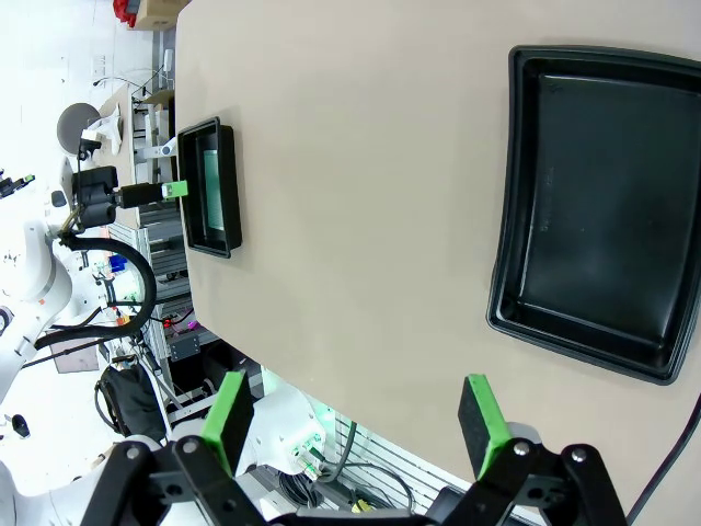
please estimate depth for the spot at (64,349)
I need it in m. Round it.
The spot at (64,349) sits about 2.07 m away.
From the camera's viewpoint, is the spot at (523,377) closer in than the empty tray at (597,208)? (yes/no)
No
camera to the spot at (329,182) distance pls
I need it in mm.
I'd estimate 384 mm.
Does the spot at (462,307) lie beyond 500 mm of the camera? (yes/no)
No
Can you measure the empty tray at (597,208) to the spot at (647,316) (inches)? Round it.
I'd say 3 in.
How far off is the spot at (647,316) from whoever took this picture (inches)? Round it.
Approximately 8 in.
